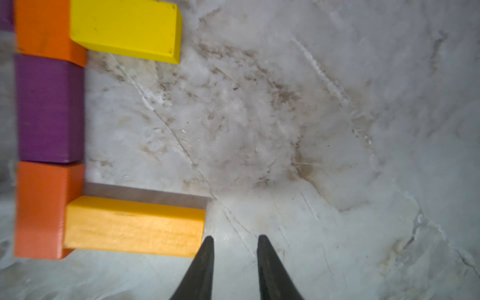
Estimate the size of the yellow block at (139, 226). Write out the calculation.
Physical size ≈ 9.1 cm
Endpoints: (65, 221), (202, 232)
Apparent size = √((202 - 65)² + (232 - 221)²) = 137 px
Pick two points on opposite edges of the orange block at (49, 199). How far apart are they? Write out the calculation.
Physical size ≈ 6.1 cm
Endpoints: (46, 259), (51, 164)
Apparent size = √((51 - 46)² + (259 - 164)²) = 95 px
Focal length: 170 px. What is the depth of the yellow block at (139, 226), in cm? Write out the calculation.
Depth = focal length · physical size / apparent size = 170 · 9.1 / 137 = 11.3 cm
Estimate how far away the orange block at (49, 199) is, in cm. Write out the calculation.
Depth = focal length · physical size / apparent size = 170 · 6.1 / 95 = 10.9 cm
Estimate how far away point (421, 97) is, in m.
0.151
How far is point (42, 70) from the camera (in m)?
0.101
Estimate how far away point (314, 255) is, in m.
0.155
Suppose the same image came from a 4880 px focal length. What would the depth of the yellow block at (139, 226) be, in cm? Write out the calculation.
Depth = focal length · physical size / apparent size = 4880 · 9.1 / 137 = 324.1 cm
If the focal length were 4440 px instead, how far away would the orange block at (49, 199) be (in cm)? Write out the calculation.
Depth = focal length · physical size / apparent size = 4440 · 6.1 / 95 = 285.1 cm
